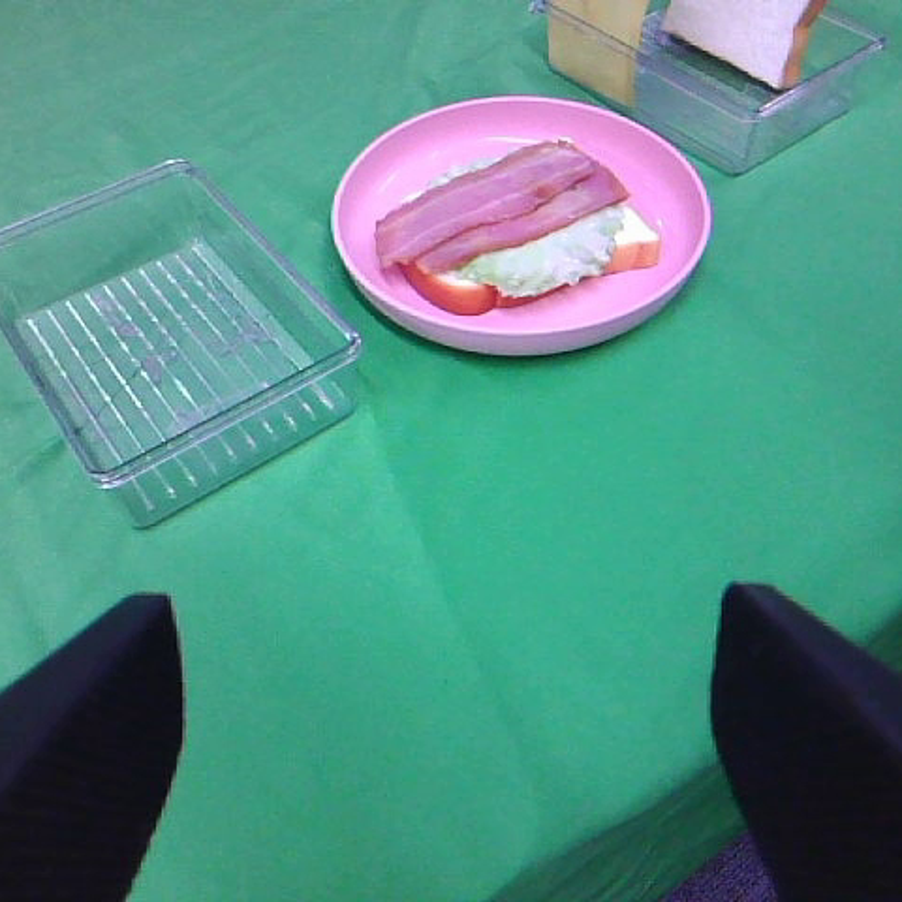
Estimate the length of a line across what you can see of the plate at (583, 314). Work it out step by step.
Physical size ≈ 20.8 cm
Opposite edges: (333, 225), (709, 225)
Apparent size = 709 − 333 = 376 px
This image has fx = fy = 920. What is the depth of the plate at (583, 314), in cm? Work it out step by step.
Distance from the camera = focal length × physical size ÷ apparent size = 920 × 20.8 ÷ 376 = 50.9 cm
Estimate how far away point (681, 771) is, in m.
0.355
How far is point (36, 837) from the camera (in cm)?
8.1
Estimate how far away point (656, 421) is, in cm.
45.8
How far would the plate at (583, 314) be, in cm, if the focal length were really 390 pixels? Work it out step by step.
Distance from the camera = focal length × physical size ÷ apparent size = 390 × 20.8 ÷ 376 = 21.6 cm
